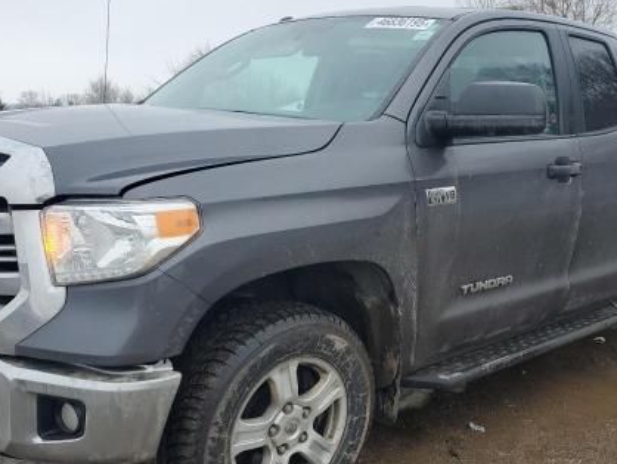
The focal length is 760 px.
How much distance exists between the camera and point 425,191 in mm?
2871

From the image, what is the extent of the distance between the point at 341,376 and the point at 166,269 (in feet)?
2.74

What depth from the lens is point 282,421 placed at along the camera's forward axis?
2.59 m

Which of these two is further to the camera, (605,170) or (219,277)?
(605,170)

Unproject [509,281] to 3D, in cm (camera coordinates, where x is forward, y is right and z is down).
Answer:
(333, 89, 22)

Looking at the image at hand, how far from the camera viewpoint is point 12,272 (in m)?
2.25

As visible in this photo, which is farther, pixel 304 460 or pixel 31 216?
pixel 304 460

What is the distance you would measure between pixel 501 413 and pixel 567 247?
898 mm

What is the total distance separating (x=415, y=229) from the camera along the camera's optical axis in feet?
9.31

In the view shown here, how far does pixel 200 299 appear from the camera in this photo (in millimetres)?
2270

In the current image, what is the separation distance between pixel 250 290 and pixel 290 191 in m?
0.38

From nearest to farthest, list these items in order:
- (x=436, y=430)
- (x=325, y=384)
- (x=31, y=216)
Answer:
(x=31, y=216), (x=325, y=384), (x=436, y=430)

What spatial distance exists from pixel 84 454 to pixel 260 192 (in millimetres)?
942

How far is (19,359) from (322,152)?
1166 millimetres

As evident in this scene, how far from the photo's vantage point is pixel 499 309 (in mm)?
3306

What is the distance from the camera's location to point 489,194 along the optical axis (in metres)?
3.11

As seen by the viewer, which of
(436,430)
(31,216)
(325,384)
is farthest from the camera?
(436,430)

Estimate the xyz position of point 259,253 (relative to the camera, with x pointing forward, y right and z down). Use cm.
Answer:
(239, -15, 7)

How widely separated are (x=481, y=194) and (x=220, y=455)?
1468 millimetres

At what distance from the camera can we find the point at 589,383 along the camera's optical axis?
4.22m

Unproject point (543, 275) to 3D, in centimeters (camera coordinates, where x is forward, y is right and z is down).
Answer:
(352, 110, 20)

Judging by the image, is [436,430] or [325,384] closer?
[325,384]

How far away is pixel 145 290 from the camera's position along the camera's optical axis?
85.8 inches
